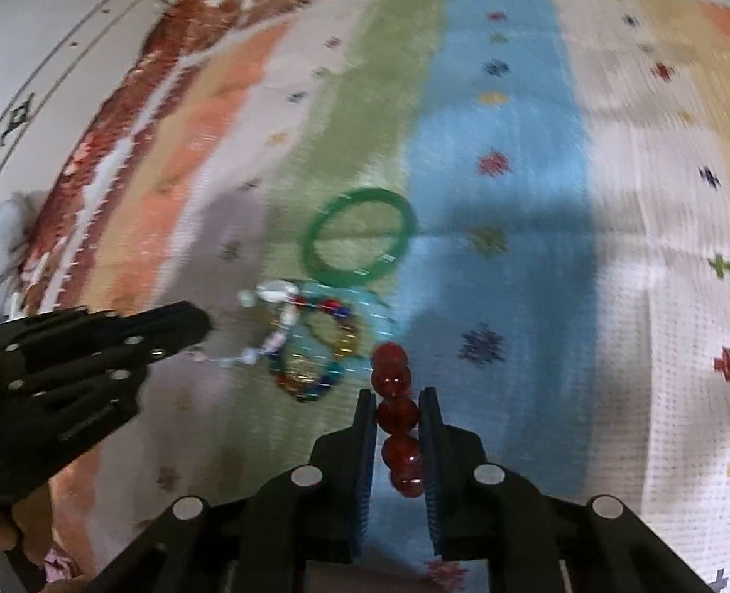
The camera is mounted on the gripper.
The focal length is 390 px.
The camera is separated from the spot at pixel <477, 66> by 27.1 centimetres.
The camera is separated from the spot at pixel <576, 232> by 18.5 centimetres.
The camera is separated from the spot at pixel <509, 336> by 18.2 centimetres.
